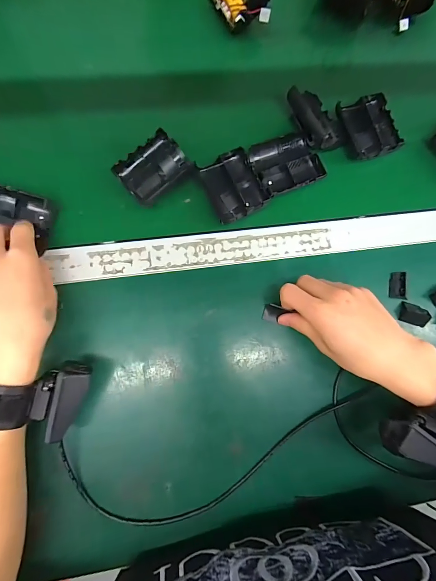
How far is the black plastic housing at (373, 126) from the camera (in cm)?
40.1
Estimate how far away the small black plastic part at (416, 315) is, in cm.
37.3
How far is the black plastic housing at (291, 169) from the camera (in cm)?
38.3
